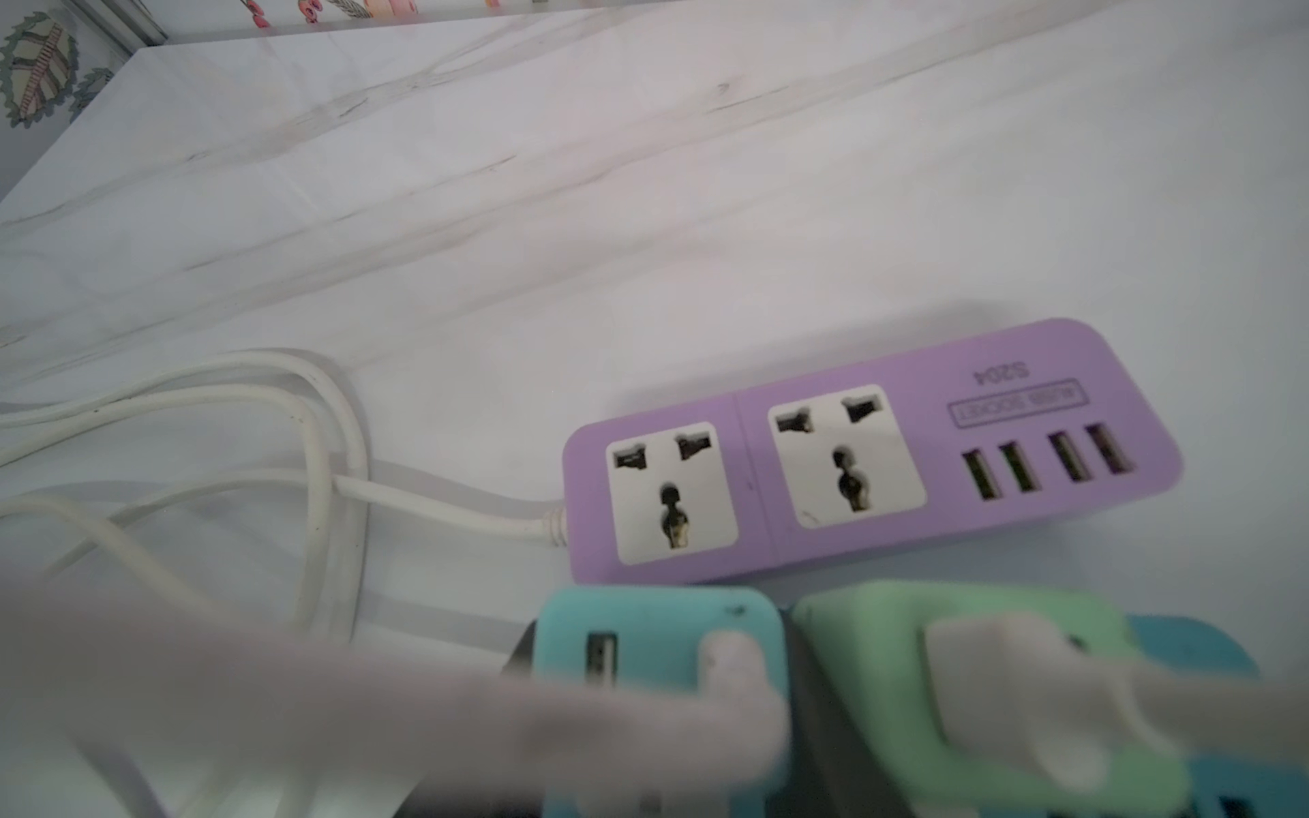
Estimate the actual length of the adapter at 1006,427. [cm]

close to 14.9cm

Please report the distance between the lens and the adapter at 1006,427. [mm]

116mm or so.

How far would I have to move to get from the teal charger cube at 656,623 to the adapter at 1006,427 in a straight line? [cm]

They're about 10.3cm apart.

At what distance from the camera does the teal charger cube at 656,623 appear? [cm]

I'd say 7.4cm.

